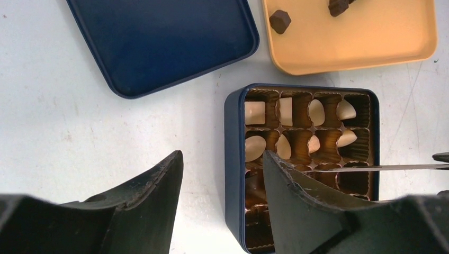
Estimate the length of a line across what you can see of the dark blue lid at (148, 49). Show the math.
Physical size ≈ 19.0 cm
Endpoints: (90, 49), (256, 49)
Size in the image = 256 - 90 = 166 px
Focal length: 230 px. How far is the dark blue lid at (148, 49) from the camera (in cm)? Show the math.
Depth = focal length · physical size / size in the image = 230 · 19.0 / 166 = 26.3 cm
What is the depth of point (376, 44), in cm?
35.0
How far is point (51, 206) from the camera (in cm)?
4.0
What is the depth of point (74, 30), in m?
0.236
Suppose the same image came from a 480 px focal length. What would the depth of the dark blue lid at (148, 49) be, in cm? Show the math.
Depth = focal length · physical size / size in the image = 480 · 19.0 / 166 = 54.9 cm
